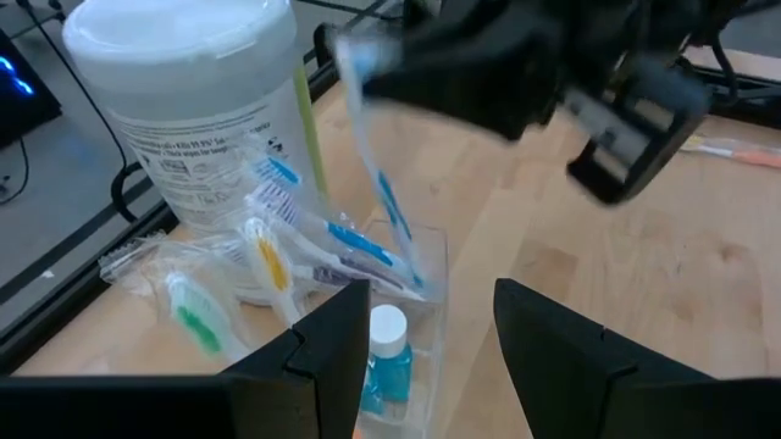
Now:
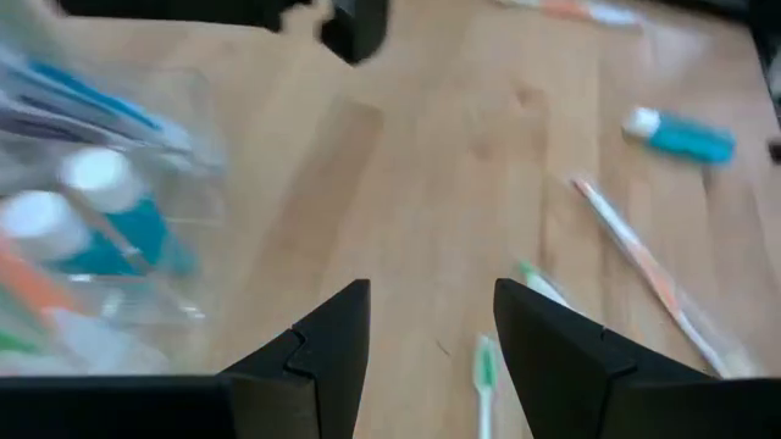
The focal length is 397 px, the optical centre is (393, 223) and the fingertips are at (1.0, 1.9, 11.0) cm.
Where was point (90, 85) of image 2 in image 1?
[367, 241]
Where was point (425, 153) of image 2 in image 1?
[620, 305]
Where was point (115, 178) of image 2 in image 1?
[399, 334]
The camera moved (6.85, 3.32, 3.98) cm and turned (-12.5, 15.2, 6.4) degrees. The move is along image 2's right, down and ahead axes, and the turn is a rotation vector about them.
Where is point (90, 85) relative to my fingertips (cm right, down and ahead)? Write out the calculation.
In image 1: (367, 241)
Lens distortion: small
Without the rotation = (367, 241) rotated by (12.5, -15.2, -6.4) degrees = (253, 161)
Shift in x = 253 − 90 = 163 px
Pixels from centre = 253 − 393 = -140 px
Depth = (focal length × move right − pixels from centre × move ahead) ÷ shift = (397 × 6.85 − (-140) × 3.98) ÷ 163 = (2719.45 − (-557.2)) ÷ 163 = 3276.65 ÷ 163 = 20.1 cm
Right of the camera ≈ -15.6 cm
Down from the camera ≈ -7.1 cm
From the fingertips = (right, down, depth) − fingertips = (-15.6, -7.1, 20.1) − (1.0, 1.9, 11.0) = (-16.6, -9.0, 9.1) cm
Would the fingertips close on that exact spot? no
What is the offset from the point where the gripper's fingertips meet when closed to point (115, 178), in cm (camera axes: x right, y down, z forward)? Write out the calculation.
In image 1: (399, 334)
Lens distortion: small
Without the rotation = (399, 334) rotated by (12.5, -15.2, -6.4) degrees = (301, 251)
Shift in x = 301 − 115 = 186 px
Pixels from centre = 301 − 393 = -92 px
Depth = (focal length × move right − pixels from centre × move ahead) ÷ shift = (397 × 6.85 − (-92) × 3.98) ÷ 186 = (2719.45 − (-366.16)) ÷ 186 = 3085.61 ÷ 186 = 16.6 cm
Right of the camera ≈ -11.8 cm
Down from the camera ≈ -1.9 cm
From the fingertips = (right, down, depth) − fingertips = (-11.8, -1.9, 16.6) − (1.0, 1.9, 11.0) = (-12.8, -3.8, 5.6) cm
Would the fingertips close on that exact spot? no
